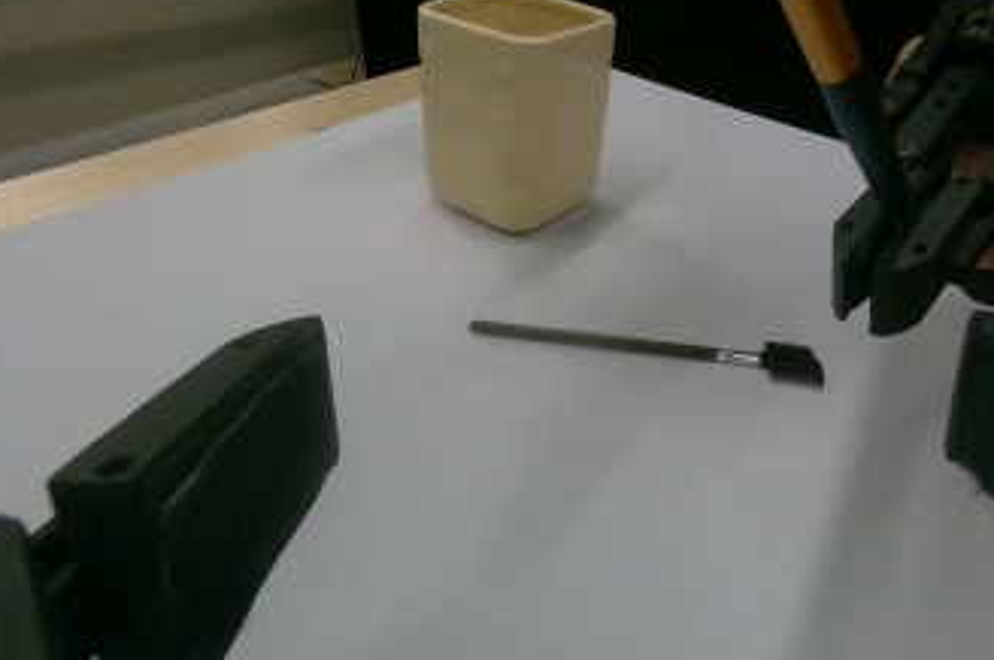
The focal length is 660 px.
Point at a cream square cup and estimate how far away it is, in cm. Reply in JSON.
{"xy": [516, 43], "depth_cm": 30.1}
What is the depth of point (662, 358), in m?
0.301
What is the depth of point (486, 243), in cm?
36.2
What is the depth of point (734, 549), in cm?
22.6
